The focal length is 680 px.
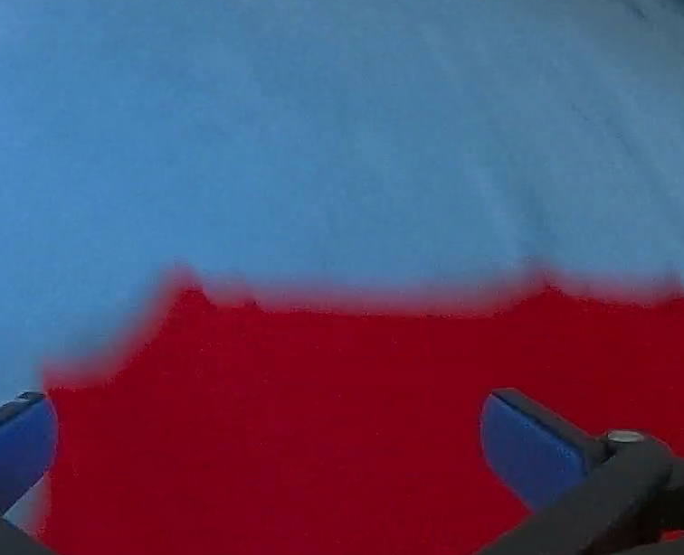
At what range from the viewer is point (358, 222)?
14.00 inches

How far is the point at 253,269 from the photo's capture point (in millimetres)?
310

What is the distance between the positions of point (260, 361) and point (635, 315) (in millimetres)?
193

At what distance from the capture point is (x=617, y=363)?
11.45 inches

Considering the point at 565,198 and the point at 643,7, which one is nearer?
the point at 565,198

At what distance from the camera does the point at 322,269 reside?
1.046ft

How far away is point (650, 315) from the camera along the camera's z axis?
32.5cm

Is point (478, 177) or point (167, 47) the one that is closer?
point (478, 177)

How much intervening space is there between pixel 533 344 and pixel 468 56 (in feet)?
1.312

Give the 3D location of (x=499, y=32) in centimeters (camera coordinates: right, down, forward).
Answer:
(18.1, -27.1, 70.8)

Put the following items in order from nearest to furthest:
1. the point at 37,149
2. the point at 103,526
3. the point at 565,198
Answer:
1. the point at 103,526
2. the point at 37,149
3. the point at 565,198

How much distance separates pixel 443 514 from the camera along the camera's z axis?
21.6cm

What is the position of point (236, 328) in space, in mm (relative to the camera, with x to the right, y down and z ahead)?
(-43, 21, 272)

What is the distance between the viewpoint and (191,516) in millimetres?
198

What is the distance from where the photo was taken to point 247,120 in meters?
0.427

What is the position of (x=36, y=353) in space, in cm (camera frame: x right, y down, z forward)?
(-11.9, 3.1, 24.5)

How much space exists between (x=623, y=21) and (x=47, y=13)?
785mm

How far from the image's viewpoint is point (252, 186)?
367mm

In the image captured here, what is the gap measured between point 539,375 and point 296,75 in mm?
321

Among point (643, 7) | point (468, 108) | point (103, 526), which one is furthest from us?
point (643, 7)

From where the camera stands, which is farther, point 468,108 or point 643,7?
point 643,7

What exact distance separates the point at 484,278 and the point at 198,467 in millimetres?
180

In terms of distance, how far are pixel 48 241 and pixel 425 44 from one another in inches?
17.35
